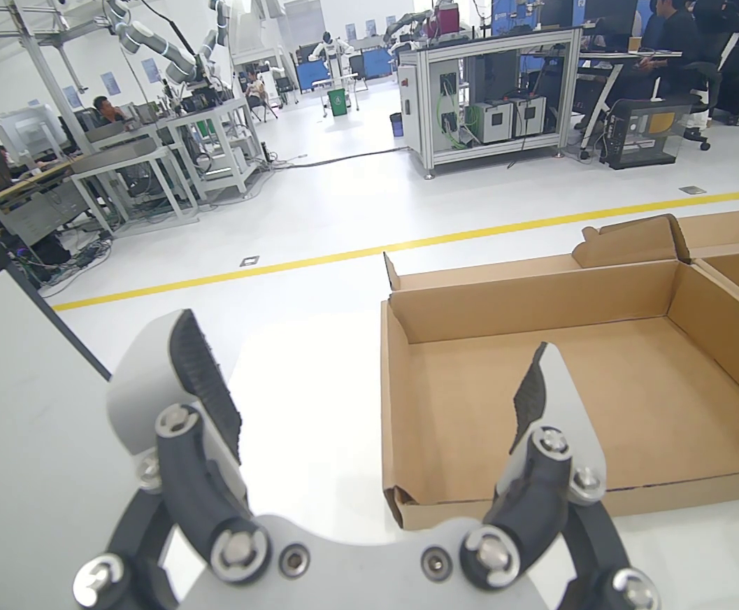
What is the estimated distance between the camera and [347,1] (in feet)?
16.611

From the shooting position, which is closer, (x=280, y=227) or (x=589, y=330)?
(x=589, y=330)

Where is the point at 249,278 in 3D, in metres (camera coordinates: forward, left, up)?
(2.140, 0.772, 0.168)

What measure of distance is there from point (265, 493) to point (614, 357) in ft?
1.192

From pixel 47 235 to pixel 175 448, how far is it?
4.158 m

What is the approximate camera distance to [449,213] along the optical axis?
7.857 ft

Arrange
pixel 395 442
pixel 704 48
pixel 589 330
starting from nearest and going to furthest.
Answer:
pixel 395 442 → pixel 589 330 → pixel 704 48

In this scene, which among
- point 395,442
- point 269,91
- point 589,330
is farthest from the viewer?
point 269,91

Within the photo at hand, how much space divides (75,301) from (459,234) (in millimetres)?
2774

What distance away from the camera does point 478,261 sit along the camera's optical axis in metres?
1.885

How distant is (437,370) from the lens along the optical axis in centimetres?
35.6

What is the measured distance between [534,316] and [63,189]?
4.372 m

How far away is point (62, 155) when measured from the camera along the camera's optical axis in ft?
10.224

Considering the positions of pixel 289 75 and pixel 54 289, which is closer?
pixel 54 289

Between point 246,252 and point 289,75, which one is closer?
point 246,252

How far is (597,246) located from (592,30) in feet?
10.206

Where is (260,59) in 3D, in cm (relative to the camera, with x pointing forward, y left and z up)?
(558.0, 180.7, 406.9)

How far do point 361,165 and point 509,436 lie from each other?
364.0 centimetres

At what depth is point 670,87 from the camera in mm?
2526

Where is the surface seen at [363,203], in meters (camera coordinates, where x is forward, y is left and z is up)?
(2.767, 0.045, 0.818)

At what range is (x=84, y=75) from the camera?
151.03 inches

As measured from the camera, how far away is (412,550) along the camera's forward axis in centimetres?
5.8

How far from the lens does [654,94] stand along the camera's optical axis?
8.347 feet
